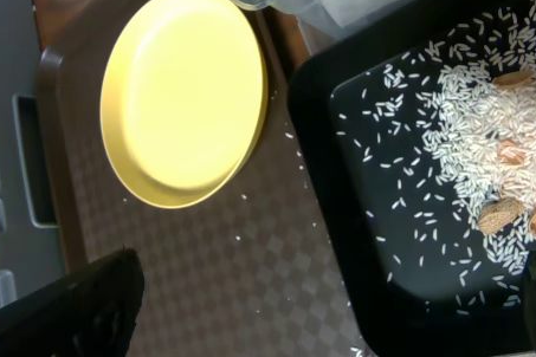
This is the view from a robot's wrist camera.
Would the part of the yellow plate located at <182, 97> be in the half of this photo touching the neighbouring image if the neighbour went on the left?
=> yes
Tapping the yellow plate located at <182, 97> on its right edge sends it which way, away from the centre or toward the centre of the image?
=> away from the centre
